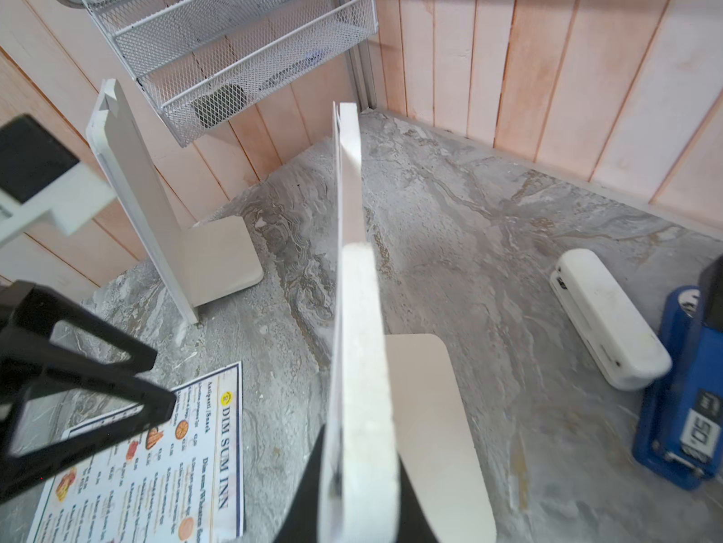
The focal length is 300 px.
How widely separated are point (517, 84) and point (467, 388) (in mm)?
363

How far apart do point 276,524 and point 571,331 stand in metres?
0.286

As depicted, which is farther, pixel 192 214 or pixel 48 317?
pixel 192 214

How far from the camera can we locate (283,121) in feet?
1.794

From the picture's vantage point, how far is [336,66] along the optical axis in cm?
55.6

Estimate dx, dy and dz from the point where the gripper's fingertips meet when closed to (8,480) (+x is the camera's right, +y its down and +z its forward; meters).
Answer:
(-0.134, 0.025, 0.018)

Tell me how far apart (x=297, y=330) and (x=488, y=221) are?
0.251 meters

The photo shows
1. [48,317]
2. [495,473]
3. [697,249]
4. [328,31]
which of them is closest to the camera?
[48,317]

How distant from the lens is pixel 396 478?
0.052 meters

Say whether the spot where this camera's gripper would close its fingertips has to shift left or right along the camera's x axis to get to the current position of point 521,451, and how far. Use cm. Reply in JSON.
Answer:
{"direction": "right", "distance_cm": 12.0}

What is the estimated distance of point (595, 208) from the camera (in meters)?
0.336

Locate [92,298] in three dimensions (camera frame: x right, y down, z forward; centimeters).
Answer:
(-40.7, 3.8, 45.0)

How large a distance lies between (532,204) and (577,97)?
0.122m

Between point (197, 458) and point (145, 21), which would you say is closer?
point (197, 458)

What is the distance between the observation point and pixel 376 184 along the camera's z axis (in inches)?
17.77

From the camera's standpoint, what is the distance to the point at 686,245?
0.289m

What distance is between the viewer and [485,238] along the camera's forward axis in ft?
1.140

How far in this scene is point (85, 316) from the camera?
6.92 inches

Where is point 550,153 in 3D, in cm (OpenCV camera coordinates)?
(25.2, -14.7, 40.8)

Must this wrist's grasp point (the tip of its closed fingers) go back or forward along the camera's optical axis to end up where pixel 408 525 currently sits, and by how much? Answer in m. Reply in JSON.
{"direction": "back", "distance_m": 0.037}

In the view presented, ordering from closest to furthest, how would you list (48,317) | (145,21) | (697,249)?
1. (48,317)
2. (697,249)
3. (145,21)

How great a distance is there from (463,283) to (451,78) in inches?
12.62

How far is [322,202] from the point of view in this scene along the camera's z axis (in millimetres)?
456

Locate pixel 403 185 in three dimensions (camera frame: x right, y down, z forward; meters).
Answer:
(0.059, -0.115, 0.435)

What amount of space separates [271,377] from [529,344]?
0.810 feet

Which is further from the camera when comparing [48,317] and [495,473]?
[495,473]

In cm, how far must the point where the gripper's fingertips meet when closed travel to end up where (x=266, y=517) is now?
21.0
